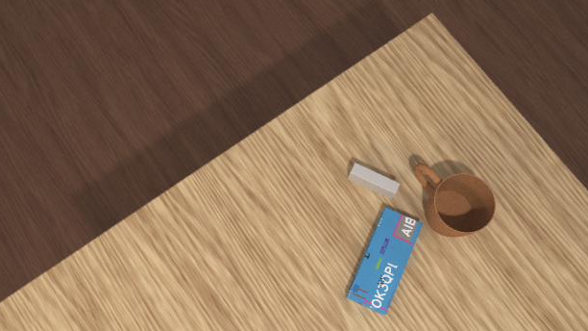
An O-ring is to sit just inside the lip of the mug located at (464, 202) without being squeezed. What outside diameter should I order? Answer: 3 inches
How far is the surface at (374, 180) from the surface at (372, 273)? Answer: 5 inches
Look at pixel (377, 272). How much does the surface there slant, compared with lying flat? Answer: 0°
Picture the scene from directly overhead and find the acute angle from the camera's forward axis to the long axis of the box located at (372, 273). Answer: 22°
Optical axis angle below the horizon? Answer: 73°
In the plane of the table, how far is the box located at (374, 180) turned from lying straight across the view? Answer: 26°
